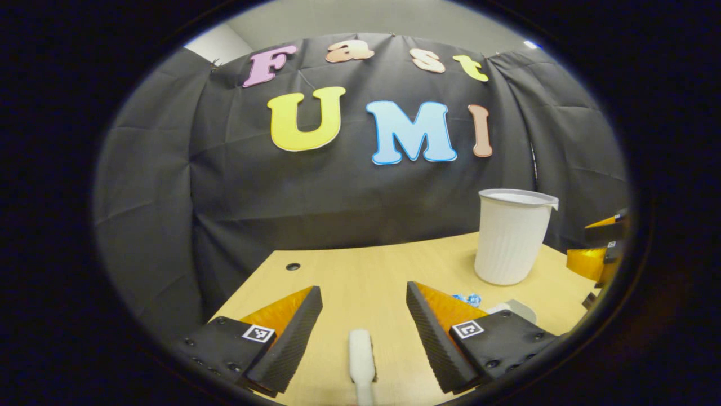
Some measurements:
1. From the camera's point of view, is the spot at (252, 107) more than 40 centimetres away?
yep
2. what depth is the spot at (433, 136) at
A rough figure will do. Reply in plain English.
From the lens, the spot at (433, 136) is about 70 centimetres away.
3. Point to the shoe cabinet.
This photo doesn't show any shoe cabinet.
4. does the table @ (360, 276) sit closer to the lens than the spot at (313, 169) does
yep
